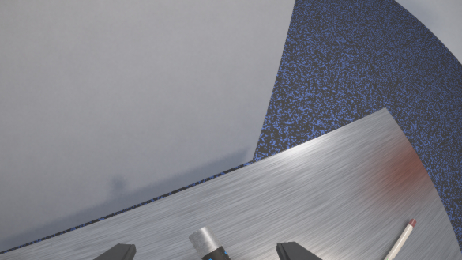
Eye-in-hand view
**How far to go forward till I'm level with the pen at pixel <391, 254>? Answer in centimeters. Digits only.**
8.7

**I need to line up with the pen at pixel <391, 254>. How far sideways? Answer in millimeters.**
right 230

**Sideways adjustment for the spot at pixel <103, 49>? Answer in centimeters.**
left 21.2

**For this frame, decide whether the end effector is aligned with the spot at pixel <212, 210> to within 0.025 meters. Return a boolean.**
false

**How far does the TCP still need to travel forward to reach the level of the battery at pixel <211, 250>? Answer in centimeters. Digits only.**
9.8

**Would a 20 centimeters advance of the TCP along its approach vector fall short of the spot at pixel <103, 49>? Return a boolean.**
true

